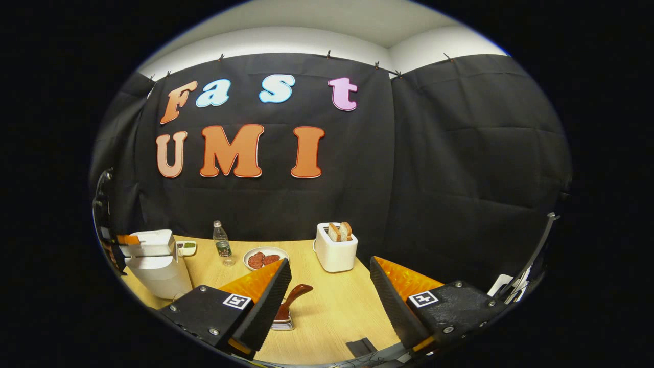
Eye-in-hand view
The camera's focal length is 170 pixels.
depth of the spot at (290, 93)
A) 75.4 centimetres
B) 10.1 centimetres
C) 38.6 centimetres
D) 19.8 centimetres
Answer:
A) 75.4 centimetres
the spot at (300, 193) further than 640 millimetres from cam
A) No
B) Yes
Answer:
B) Yes
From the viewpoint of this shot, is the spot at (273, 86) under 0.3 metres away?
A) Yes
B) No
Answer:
B) No
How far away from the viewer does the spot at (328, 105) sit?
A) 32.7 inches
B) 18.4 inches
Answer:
A) 32.7 inches
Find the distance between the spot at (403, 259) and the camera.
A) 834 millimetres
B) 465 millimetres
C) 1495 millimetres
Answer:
A) 834 millimetres
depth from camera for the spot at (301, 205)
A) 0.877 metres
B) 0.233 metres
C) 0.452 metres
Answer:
A) 0.877 metres
